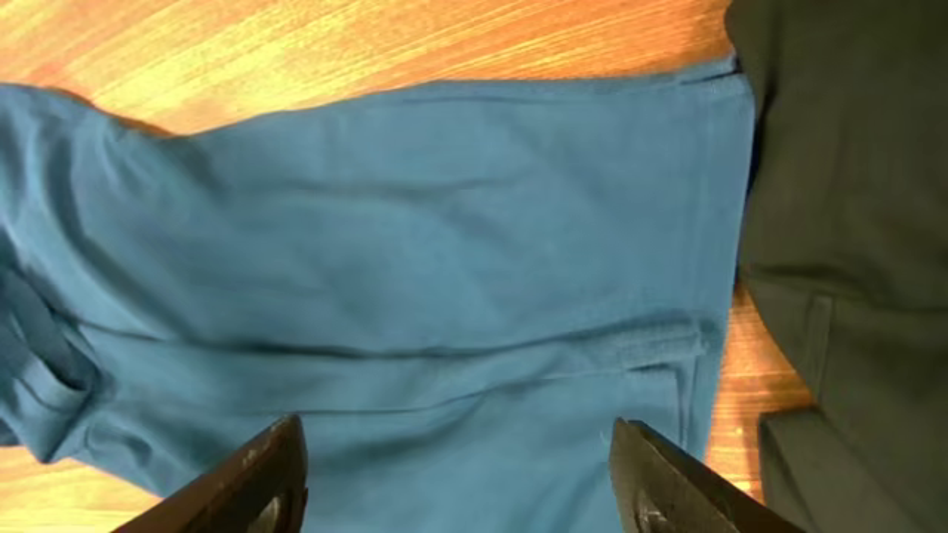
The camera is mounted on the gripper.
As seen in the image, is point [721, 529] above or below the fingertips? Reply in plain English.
Point [721, 529] appears below the fingertips in the image.
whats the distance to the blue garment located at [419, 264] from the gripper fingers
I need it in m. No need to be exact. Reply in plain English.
Distance from the fingertips to the blue garment located at [419, 264]: 0.22 metres.
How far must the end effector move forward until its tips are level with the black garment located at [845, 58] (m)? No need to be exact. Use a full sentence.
Depth-wise, along the approach, the black garment located at [845, 58] lies in front of the fingers by 0.15 metres.
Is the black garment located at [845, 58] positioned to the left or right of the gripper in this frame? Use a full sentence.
Measured against the claw, the black garment located at [845, 58] lies right.
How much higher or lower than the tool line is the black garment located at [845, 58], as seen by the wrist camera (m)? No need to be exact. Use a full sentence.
Measured in the wrist cam image, the black garment located at [845, 58]'s vertical distance from the end effector's aim line is 0.07 metres up.
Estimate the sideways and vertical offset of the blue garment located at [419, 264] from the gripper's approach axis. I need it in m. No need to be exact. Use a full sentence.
To line the gripper up with the blue garment located at [419, 264] in its own frame, it should move 0.03 metres left and 0.06 metres down.
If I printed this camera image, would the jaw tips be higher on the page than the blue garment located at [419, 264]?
No.
